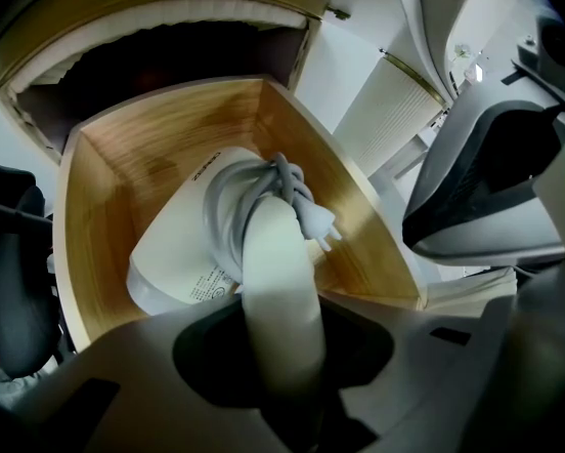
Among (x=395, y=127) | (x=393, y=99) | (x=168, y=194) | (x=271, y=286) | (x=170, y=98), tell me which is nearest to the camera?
(x=271, y=286)

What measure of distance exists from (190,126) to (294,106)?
0.116 m

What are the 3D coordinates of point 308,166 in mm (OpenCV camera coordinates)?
(26, -59, 145)

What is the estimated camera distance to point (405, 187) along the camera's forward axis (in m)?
1.209

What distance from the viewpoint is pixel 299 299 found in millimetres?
73

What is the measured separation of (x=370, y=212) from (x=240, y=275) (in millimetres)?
103

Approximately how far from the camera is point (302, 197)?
0.122m

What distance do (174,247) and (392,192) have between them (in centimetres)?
149.4

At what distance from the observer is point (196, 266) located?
0.083 meters

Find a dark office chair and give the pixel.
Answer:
(6,294)

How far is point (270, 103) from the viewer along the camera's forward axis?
14.2 centimetres

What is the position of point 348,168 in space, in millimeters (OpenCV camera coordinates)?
(52, -45, 111)

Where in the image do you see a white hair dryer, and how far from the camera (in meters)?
(182,255), 0.082 meters

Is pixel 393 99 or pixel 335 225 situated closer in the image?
pixel 335 225

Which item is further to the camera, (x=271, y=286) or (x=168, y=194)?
(x=168, y=194)

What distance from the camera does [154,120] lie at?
105 mm

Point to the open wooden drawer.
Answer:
(102,186)

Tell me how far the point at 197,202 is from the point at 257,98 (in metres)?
0.151

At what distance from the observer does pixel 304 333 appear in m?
0.064

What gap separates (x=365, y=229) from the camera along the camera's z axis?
0.120 meters
